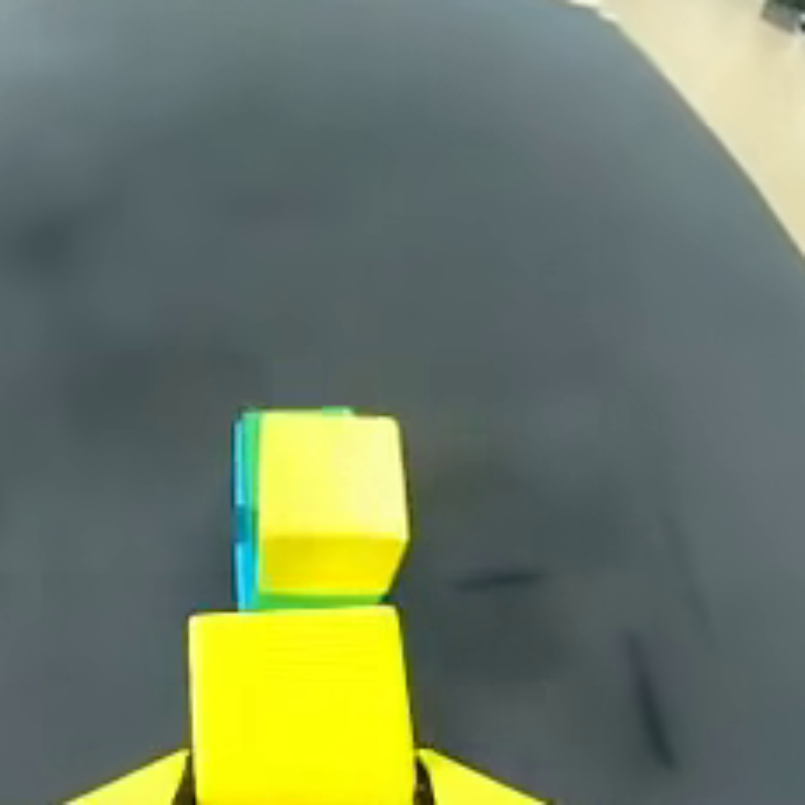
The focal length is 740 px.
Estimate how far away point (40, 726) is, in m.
0.203
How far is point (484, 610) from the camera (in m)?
0.236
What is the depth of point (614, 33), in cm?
50.2
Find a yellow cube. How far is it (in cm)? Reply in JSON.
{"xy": [302, 743], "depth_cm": 9.7}
